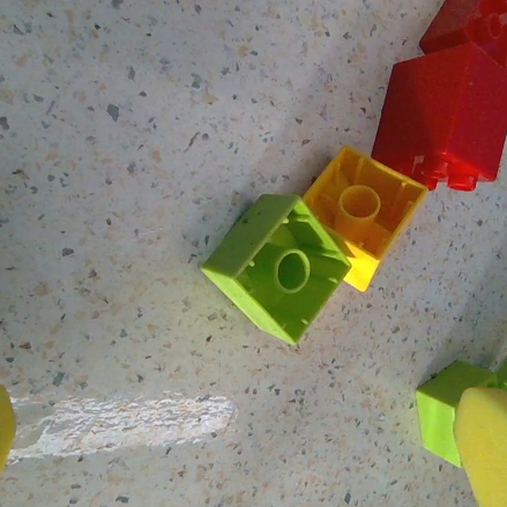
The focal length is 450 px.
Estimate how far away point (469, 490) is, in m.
0.233
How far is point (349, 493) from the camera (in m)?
0.187
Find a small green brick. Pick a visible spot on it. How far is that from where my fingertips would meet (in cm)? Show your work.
Where the fingertips would meet: pixel (232, 409), depth ~ 9.3 cm
Small green brick: pixel (438, 397), depth ~ 19.3 cm
Forward = object depth - fingertip depth = 19.3 - 9.3 = 10.0 cm
Right of the fingertips ~ 9.0 cm
Down from the fingertips ~ 3.2 cm
Straight-line distance = sqrt(forward**2 + right**2 + down**2) = sqrt(10.0**2 + 9.0**2 + 3.2**2) = 13.8 cm
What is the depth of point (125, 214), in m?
0.127
